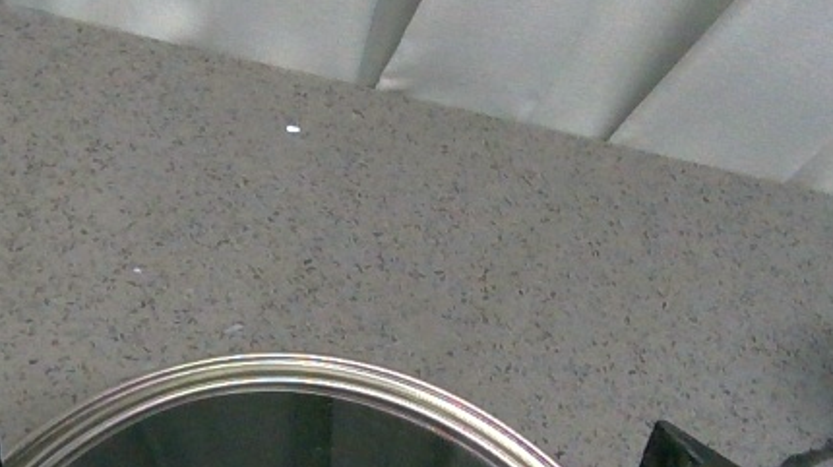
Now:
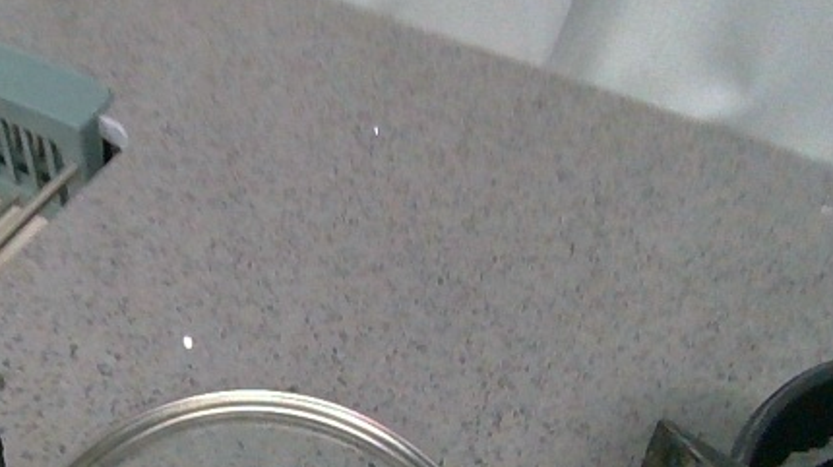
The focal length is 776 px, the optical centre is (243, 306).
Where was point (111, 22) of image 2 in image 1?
out of view
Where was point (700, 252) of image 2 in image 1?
[142, 213]
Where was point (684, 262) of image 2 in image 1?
[121, 230]
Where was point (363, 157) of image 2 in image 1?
out of view
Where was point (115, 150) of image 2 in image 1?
out of view
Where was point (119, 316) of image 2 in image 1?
out of view
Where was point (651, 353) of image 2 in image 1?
[65, 363]
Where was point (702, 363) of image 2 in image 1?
[125, 360]
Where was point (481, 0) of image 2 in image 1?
out of view
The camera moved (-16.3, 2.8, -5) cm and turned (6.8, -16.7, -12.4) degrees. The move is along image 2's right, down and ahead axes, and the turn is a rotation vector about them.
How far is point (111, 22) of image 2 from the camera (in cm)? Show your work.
Same point in image 1: out of view, so can't triangulate
Estimated depth ≈ 47.4 cm
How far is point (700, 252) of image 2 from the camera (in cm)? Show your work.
Same point in image 1: (142, 213)
Lens distortion: small
Corrected for the turn = (142, 213) rotated by (-6.8, 16.7, 12.4) degrees = (381, 310)
Disparity in x = 381 − 700 = -319 px
Pixels from centre = 381 − 243 = 138 px
Depth = (focal length × move right − pixels from centre × move ahead) / disparity = (776 × (-16.3) − 138 × (-5)) / (-319) = (-12648.8 − (-690)) / (-319) = -11958.8 / (-319) = 37.5 cm
